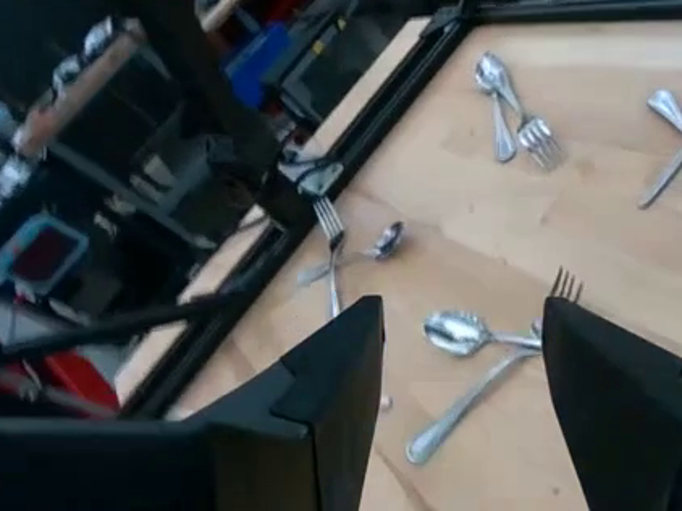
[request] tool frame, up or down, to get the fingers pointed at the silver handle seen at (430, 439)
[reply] Down.
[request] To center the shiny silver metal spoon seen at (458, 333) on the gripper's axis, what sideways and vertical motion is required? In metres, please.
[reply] Right 0.024 metres, down 0.184 metres.
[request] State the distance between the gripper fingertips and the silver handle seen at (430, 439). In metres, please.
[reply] ~0.329 metres.
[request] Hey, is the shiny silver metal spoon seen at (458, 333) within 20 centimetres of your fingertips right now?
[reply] No.
